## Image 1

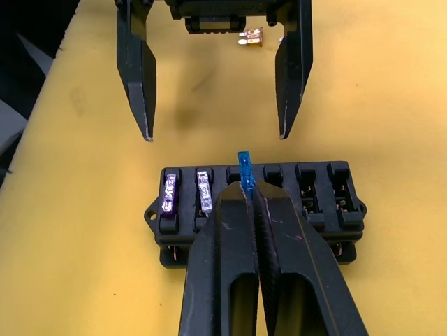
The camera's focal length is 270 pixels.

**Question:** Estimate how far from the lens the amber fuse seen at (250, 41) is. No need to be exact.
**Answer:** 8 inches

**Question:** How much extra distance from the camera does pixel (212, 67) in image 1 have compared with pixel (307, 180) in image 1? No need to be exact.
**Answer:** 3 inches

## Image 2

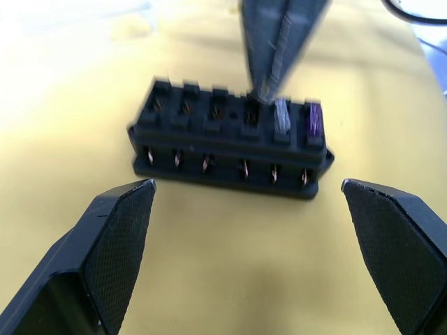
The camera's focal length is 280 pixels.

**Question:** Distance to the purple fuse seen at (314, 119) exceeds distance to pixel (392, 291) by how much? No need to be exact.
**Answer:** 2 inches

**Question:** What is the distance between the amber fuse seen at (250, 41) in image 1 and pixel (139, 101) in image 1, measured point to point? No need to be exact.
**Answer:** 4 inches

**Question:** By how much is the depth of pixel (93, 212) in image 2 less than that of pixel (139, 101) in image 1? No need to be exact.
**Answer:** 3 inches

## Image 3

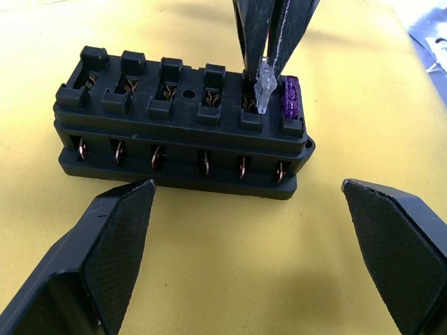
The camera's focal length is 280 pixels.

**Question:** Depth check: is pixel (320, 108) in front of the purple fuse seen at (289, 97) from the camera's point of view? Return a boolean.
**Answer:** false

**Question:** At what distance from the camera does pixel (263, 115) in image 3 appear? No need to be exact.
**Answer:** 4 inches

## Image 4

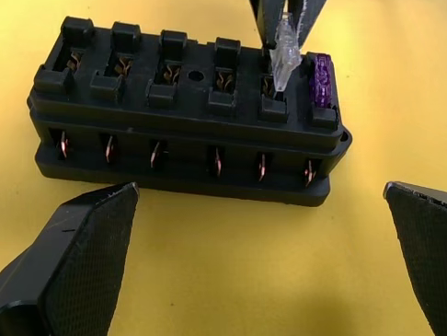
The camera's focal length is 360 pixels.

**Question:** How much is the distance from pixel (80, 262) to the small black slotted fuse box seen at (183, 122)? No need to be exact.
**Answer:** 2 inches

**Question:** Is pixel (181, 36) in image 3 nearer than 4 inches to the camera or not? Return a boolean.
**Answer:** false

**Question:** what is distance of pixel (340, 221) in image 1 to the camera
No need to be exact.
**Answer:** 4 inches

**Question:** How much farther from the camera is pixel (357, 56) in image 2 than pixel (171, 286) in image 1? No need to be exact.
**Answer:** 3 inches

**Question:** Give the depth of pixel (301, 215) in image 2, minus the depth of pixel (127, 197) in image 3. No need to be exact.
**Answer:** 2 inches

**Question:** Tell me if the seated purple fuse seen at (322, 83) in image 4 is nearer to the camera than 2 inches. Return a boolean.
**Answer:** false

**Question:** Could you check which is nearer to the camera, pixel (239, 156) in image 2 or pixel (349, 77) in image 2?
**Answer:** pixel (239, 156) in image 2

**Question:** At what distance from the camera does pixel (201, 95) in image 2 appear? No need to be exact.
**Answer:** 6 inches

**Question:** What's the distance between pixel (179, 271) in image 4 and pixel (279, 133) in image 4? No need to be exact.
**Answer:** 2 inches

